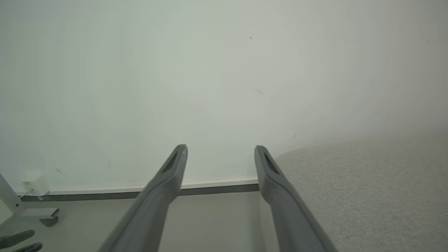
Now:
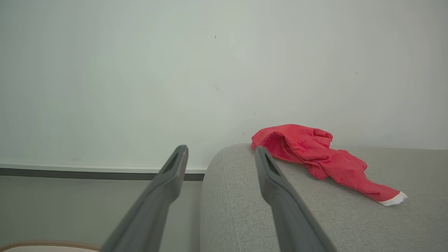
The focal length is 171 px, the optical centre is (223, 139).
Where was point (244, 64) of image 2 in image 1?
[286, 60]
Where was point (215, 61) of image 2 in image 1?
[254, 63]
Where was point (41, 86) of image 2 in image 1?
[100, 119]
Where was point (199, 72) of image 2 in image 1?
[239, 78]
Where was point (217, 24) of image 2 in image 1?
[252, 24]
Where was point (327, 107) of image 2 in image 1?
[396, 90]
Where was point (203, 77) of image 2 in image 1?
[244, 83]
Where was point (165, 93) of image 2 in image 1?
[207, 106]
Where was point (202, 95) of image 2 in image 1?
[244, 101]
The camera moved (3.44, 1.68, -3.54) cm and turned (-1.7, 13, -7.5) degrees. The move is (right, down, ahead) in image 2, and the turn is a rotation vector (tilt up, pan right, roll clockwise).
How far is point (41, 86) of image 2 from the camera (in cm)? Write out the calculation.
Match in image 1: (100, 119)
Lens distortion: too large to triangulate
Estimated depth ~ 54.7 cm
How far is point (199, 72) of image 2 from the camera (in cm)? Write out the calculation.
Match in image 1: (239, 78)
Lens distortion: small
Corrected for the turn = (239, 78) rotated by (1.7, -13, 7.5) degrees = (208, 72)
Parallax in x = 208 - 199 = 9 px, too small to triangulate
Estimated depth ~ 58.6 cm
